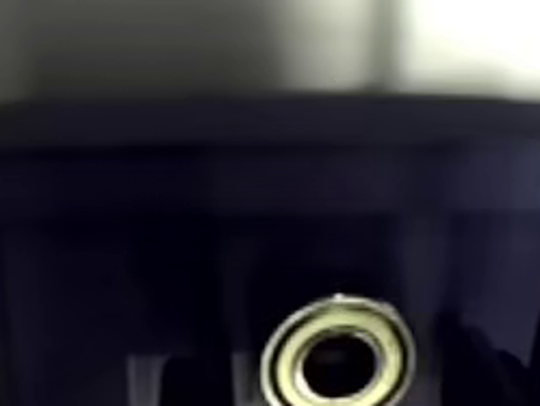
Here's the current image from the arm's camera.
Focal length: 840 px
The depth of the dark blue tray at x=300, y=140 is six inches.
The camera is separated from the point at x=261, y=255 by seven inches.
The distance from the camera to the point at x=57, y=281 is seven inches.
